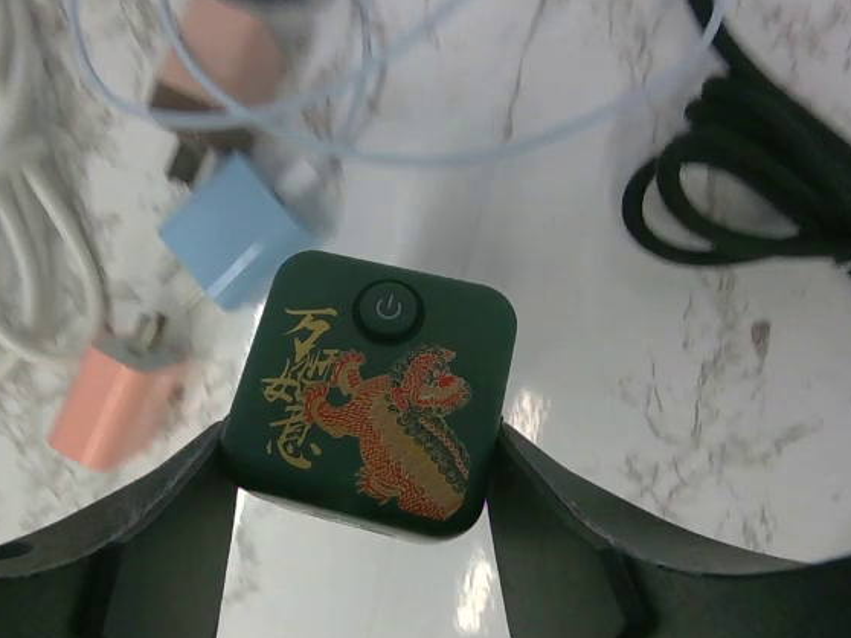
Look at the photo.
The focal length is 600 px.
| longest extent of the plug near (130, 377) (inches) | 2.5 |
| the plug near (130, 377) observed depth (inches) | 8.3 |
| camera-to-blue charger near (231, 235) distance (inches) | 8.4 |
